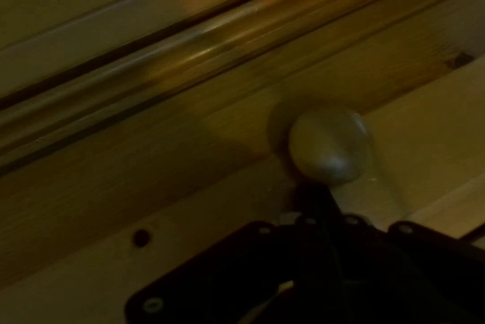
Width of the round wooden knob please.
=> 1.6 inches
